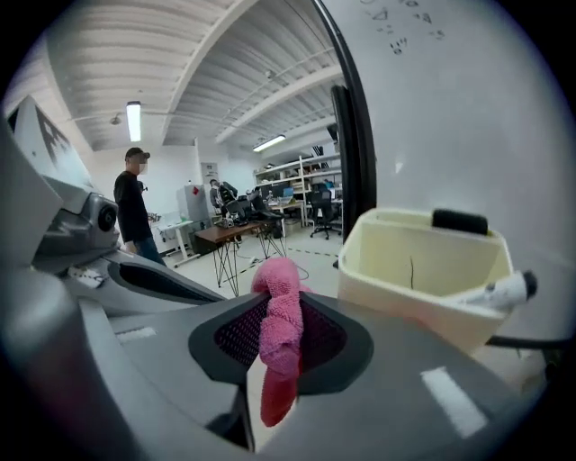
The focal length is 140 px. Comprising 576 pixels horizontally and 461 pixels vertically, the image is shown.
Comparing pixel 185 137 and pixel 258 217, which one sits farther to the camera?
pixel 185 137

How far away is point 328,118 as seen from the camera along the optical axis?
246.3cm

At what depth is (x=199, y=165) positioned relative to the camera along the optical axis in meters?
2.511

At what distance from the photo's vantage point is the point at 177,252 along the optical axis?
96.17 inches

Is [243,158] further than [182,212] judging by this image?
Yes

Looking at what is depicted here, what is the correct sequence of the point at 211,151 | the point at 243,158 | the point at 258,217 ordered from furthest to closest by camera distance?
1. the point at 243,158
2. the point at 211,151
3. the point at 258,217

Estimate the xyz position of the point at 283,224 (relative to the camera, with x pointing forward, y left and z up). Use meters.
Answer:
(2.599, 0.042, 0.054)

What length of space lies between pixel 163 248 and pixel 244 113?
10.361ft

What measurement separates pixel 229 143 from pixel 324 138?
7.753 ft

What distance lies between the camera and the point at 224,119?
2123mm

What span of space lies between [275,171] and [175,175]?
2344mm

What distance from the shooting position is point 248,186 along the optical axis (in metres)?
3.479

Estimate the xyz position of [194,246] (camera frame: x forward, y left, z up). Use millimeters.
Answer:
(2188, 1659, -343)

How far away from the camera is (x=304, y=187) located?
9.407ft

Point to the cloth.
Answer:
(279,320)

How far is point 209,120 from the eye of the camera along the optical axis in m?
2.006

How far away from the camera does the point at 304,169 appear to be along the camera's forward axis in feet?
9.718

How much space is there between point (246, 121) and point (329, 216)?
94.07 inches

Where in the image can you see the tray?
[423, 269]
